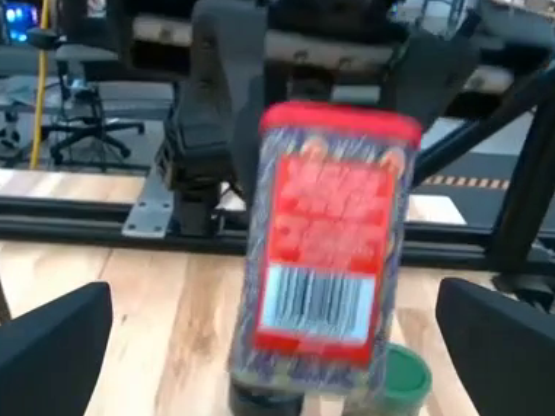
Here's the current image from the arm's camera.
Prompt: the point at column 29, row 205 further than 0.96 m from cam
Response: No

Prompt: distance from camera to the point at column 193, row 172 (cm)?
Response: 48.9 cm from the camera.

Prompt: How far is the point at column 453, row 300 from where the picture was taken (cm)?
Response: I'd say 10.5 cm.

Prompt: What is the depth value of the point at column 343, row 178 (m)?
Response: 0.134 m, roughly.

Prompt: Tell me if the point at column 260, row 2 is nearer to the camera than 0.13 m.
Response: No

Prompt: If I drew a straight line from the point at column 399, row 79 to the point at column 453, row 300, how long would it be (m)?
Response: About 0.118 m apart.

